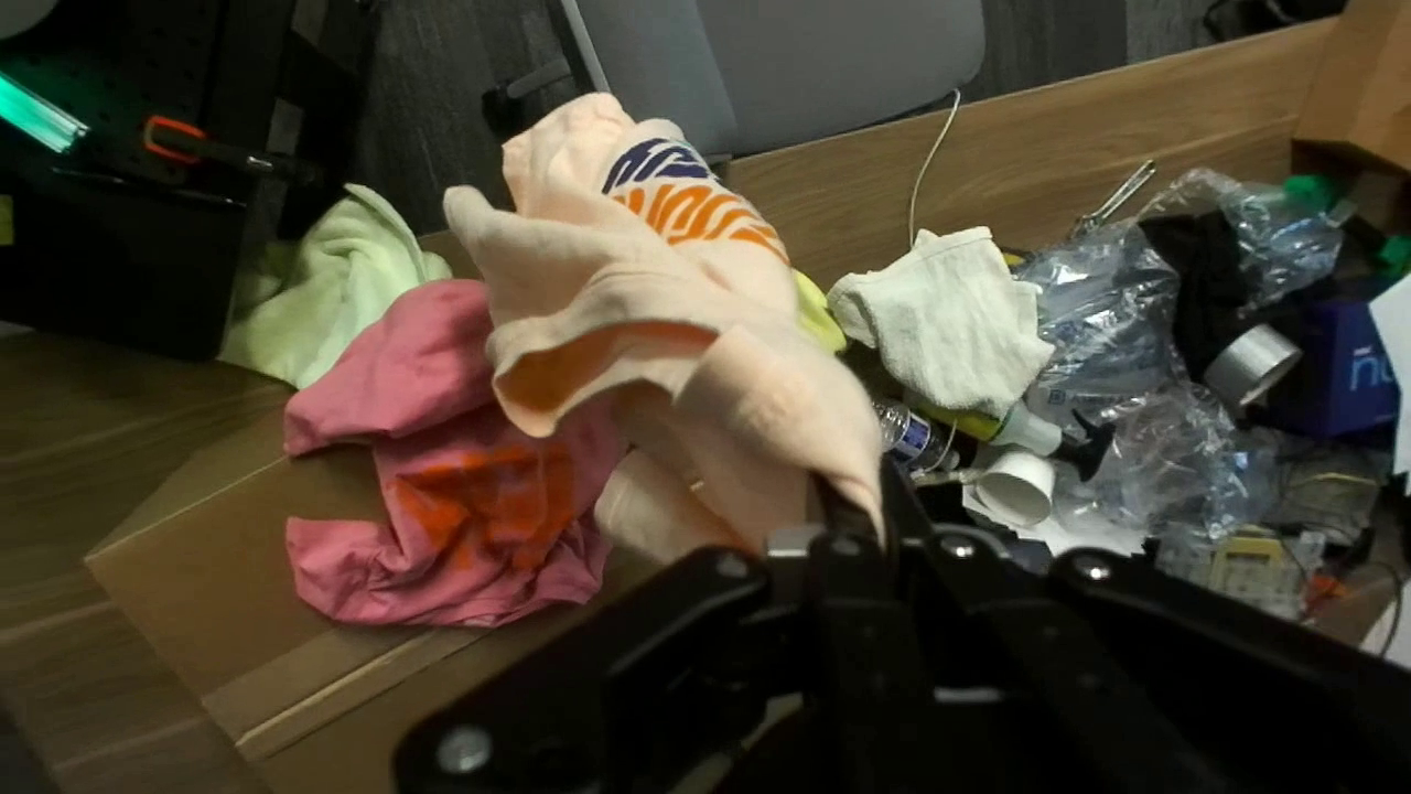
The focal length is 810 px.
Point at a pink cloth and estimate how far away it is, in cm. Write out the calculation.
Position in the image: (487, 553)
Opposite edges: (454, 280), (454, 624)
Apparent size = 624 - 280 = 344 px
Actual size ≈ 27.2 cm
Distance from the camera = focal length * actual size / apparent size = 810 * 27.2 / 344 = 64.0 cm
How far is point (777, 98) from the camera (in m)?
1.034
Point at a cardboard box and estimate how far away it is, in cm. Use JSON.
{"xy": [1354, 122], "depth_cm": 100.3}
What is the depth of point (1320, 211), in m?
1.014
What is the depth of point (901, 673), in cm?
9.1
